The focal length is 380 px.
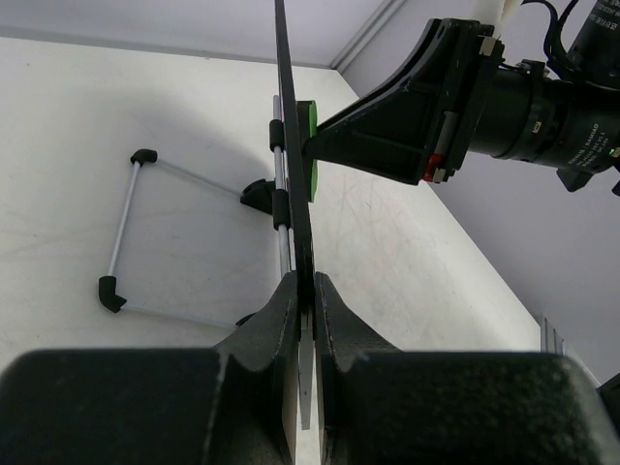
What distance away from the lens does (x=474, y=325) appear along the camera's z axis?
593 mm

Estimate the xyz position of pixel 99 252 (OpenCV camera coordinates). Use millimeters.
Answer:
(-152, 10, 269)

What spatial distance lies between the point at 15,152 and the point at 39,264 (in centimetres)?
9.2

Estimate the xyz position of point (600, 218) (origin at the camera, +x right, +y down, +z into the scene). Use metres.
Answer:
(0.563, -0.039, 0.734)

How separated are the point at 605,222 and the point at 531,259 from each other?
0.492 ft

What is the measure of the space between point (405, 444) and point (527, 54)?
868 millimetres

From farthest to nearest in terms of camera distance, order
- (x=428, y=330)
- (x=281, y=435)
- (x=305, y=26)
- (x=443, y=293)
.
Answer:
(x=305, y=26) > (x=443, y=293) > (x=428, y=330) > (x=281, y=435)

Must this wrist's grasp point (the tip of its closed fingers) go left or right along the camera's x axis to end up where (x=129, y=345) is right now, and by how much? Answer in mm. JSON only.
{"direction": "left", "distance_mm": 119}

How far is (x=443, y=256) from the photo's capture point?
660 mm

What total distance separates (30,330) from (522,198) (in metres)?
0.841

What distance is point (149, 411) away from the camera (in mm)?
31

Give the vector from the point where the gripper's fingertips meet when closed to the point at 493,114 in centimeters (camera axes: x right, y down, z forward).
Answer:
(11.4, -9.3, 8.3)

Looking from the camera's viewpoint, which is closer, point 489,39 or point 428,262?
point 489,39

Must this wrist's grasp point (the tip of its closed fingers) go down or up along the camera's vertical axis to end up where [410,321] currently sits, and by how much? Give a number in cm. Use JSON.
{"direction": "down", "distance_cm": 8.7}

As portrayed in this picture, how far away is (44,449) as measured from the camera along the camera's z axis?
2.9cm

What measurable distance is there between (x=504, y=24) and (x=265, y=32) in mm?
471

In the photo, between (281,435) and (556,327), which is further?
(556,327)

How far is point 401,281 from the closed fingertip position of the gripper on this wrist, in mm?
393

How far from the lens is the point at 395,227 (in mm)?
602

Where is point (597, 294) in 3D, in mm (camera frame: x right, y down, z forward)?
(591, 115, 778)

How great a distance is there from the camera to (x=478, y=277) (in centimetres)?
71.2

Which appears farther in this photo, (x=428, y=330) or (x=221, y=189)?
(x=428, y=330)

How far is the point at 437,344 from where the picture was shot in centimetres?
49.0

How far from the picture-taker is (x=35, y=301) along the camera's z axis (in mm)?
228

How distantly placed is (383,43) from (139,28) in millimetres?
562

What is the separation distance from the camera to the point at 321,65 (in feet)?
2.746

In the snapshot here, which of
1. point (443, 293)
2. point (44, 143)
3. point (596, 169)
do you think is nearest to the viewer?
point (596, 169)
